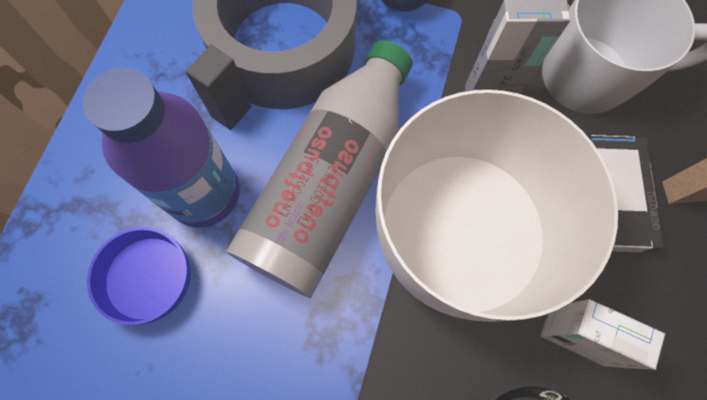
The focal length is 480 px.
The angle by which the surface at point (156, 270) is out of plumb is 90°.
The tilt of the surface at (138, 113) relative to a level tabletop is 0°.
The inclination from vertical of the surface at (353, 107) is 89°.
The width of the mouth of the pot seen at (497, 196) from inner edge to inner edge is 0.12 metres.
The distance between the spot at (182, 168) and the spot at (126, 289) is 0.11 metres.
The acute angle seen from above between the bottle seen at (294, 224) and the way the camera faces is 24°.
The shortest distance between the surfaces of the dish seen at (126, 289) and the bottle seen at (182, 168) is 0.01 metres.
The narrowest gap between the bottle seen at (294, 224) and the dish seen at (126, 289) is 0.03 metres.
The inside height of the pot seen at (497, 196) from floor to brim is 0.08 metres.
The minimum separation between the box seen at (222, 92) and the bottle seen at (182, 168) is 0.02 metres.
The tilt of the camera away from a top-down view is 17°.
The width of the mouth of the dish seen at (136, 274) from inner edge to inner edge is 0.06 metres.
